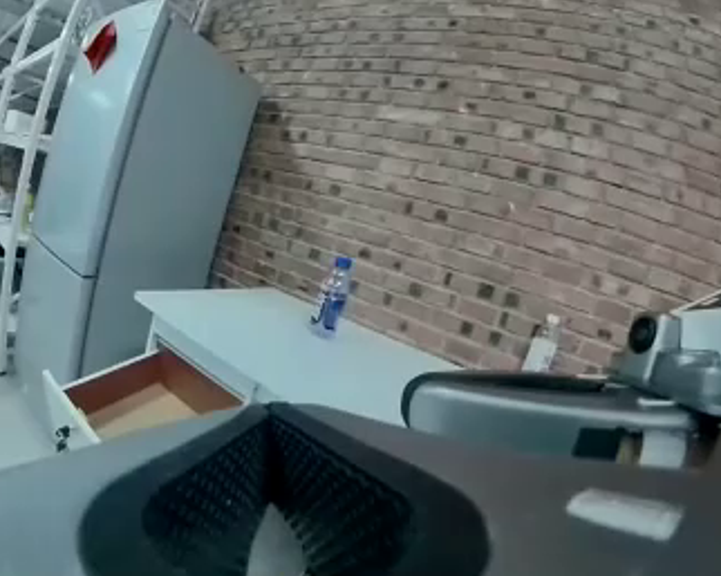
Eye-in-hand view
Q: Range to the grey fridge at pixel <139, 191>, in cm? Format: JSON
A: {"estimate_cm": 80.5}
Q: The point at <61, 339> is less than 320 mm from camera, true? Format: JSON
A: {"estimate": false}
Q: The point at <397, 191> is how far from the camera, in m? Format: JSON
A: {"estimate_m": 1.069}
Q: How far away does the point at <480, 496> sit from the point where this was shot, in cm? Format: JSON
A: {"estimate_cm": 6.1}
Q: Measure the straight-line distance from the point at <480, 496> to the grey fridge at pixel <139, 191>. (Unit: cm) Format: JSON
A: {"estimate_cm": 103.7}
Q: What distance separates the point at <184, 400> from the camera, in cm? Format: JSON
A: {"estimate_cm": 72.4}
